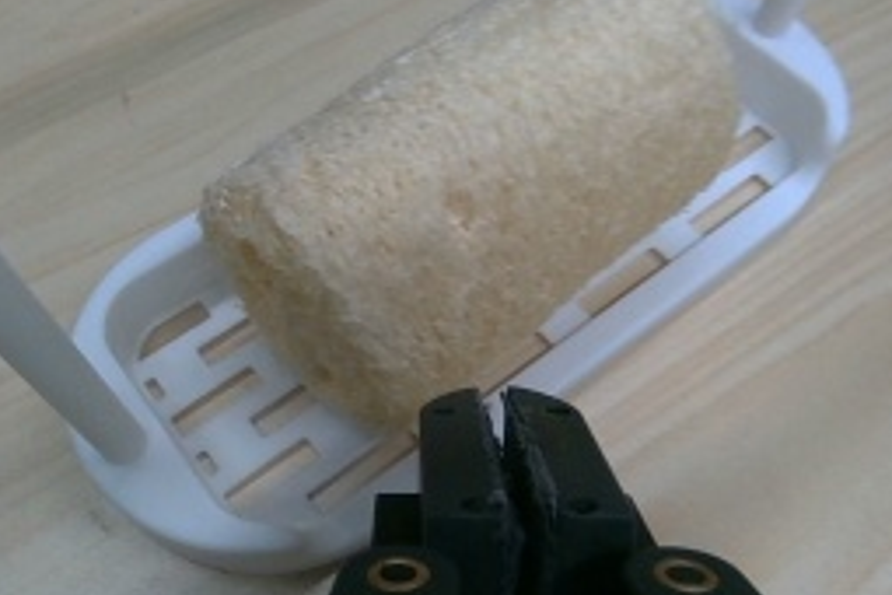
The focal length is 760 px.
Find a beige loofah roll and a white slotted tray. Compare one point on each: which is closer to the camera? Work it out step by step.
Beige loofah roll: pixel (425, 218), depth ≈ 10.4 cm
White slotted tray: pixel (260, 474), depth ≈ 13.2 cm
Comparison: 10.4 < 13.2
Closer to the camera: beige loofah roll
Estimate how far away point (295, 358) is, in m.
0.12
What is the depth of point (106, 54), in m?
0.17
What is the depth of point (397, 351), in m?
0.10
